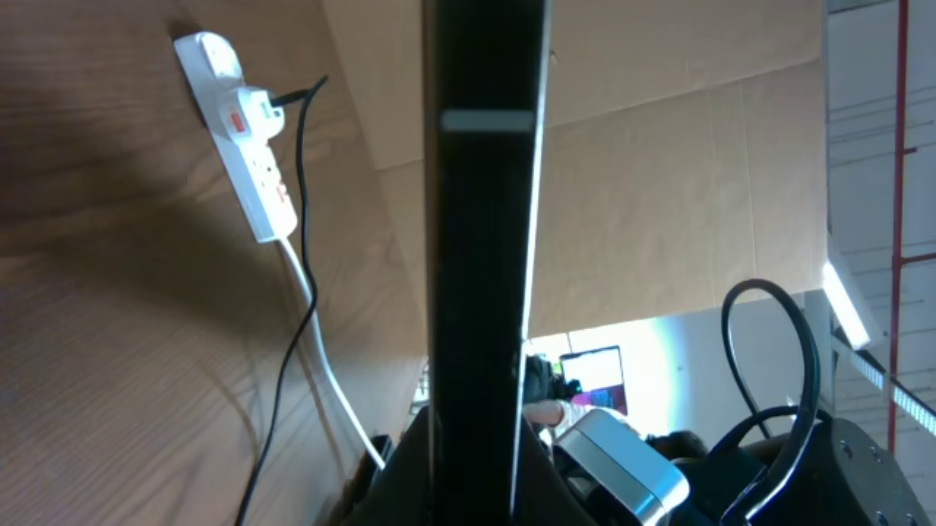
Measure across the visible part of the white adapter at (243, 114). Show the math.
True span ≈ 20.6 cm
Edges: (208, 33), (293, 230)
Span in the image = √((293 - 208)² + (230 - 33)²) = 215 px
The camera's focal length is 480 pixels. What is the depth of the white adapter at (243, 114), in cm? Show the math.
Distance from the camera = focal length · true span / span in the image = 480 · 20.6 / 215 = 46.0 cm
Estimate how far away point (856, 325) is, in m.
2.873
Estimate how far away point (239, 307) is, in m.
0.455
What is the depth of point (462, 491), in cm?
6.6
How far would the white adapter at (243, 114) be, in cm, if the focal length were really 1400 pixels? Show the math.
Distance from the camera = focal length · true span / span in the image = 1400 · 20.6 / 215 = 134.1 cm
